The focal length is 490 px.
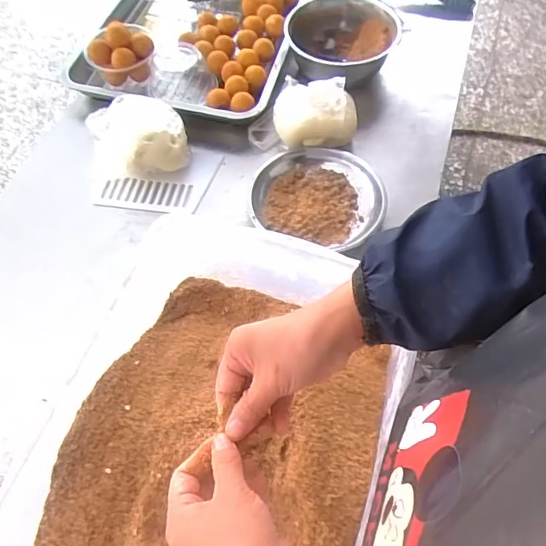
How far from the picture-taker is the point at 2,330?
1.996 feet

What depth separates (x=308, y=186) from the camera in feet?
2.29

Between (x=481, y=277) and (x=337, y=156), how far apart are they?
0.42 meters

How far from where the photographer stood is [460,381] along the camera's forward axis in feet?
0.92

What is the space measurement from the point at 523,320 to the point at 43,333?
545 mm

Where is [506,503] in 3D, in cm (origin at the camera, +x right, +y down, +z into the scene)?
(8.7, 8.6, 18.1)

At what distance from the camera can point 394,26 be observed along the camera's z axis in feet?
2.66

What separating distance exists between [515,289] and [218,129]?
0.60 m

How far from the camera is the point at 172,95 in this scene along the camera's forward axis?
822mm

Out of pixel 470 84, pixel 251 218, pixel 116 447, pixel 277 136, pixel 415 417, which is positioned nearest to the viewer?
pixel 415 417

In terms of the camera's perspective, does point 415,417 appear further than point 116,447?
No

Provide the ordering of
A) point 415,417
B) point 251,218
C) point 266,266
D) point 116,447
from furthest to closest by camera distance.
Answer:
1. point 251,218
2. point 266,266
3. point 116,447
4. point 415,417

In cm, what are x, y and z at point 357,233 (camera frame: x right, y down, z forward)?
(11.3, -5.3, 64.9)

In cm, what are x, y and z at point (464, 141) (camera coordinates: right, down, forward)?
(75.4, -51.7, 191.4)

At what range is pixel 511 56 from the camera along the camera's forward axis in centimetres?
227.5

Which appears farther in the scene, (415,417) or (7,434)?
(7,434)

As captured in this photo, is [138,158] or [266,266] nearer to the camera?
[266,266]

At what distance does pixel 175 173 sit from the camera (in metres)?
0.71

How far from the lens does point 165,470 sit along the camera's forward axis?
0.42 m

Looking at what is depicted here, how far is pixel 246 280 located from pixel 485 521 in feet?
1.27

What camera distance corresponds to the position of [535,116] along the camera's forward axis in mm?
2058

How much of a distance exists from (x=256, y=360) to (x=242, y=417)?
44mm

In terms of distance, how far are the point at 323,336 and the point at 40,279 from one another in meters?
0.46
